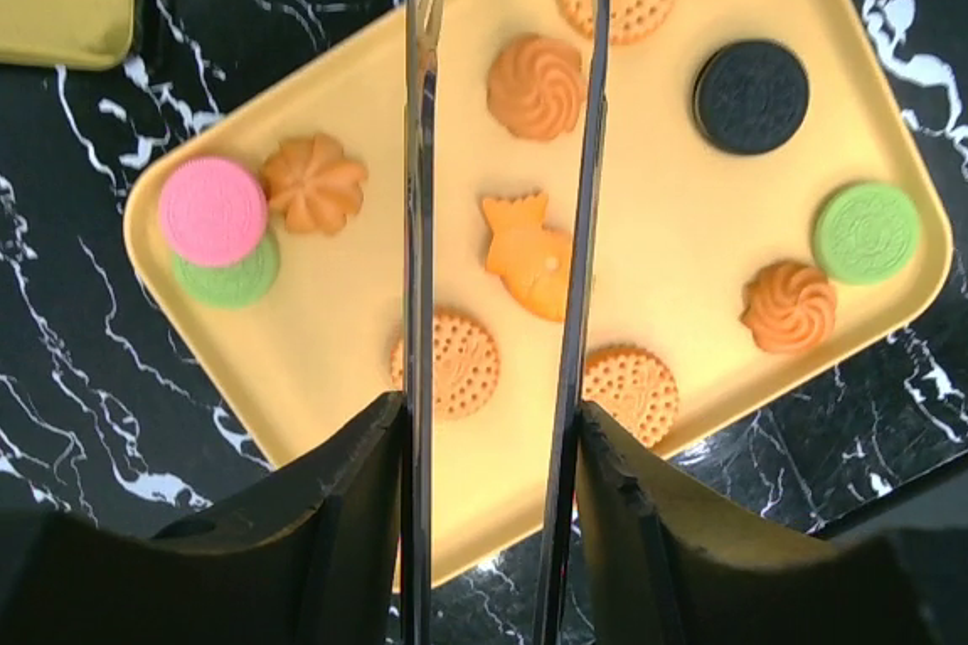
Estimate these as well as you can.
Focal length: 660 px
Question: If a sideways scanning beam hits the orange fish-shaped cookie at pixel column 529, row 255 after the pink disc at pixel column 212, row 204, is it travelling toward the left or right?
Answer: Right.

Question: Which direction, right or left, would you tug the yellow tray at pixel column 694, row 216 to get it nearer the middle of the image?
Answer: Left.

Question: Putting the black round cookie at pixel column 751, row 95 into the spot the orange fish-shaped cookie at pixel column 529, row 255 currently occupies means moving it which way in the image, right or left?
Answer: Left.

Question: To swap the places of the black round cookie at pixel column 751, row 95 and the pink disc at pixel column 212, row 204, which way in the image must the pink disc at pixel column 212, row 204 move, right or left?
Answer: Right.

